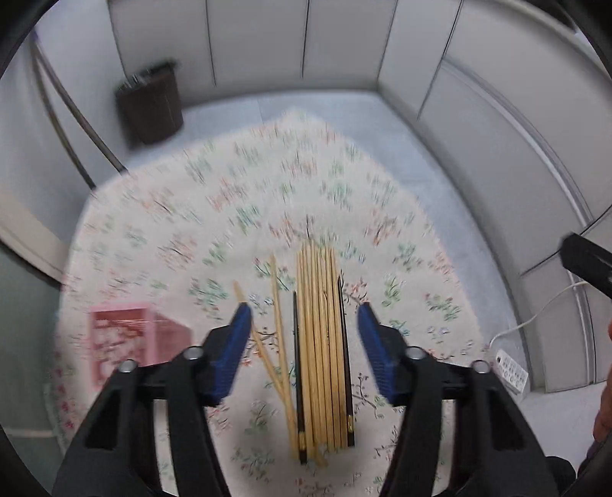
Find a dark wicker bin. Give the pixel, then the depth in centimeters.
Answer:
(151,103), 58.8 centimeters

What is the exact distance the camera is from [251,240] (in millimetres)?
286

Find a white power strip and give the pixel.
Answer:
(510, 368)

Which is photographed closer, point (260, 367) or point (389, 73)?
point (260, 367)

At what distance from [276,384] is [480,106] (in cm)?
88.0

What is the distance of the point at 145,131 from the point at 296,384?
98.8 cm

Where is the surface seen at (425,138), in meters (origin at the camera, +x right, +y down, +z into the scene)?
(0.503, -0.472, 0.823)

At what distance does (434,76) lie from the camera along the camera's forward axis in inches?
24.27

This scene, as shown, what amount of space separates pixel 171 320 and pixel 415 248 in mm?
308

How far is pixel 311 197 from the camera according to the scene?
1.051 ft

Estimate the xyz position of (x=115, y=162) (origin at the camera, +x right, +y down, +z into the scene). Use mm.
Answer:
(-479, -220, 414)

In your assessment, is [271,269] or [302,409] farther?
[271,269]

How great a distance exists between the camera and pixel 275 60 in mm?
790

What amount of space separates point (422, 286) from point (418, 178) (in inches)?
24.63

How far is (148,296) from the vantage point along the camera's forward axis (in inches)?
9.57

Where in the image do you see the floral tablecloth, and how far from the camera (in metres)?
[191,229], 0.284 metres

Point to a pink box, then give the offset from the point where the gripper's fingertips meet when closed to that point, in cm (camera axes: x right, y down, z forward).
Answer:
[130,340], offset (-19.3, 6.4, 6.0)

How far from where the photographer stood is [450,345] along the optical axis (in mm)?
240

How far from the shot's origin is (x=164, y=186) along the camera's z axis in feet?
1.021

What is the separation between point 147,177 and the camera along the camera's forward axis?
1.047 ft

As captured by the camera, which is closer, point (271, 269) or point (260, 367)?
point (260, 367)
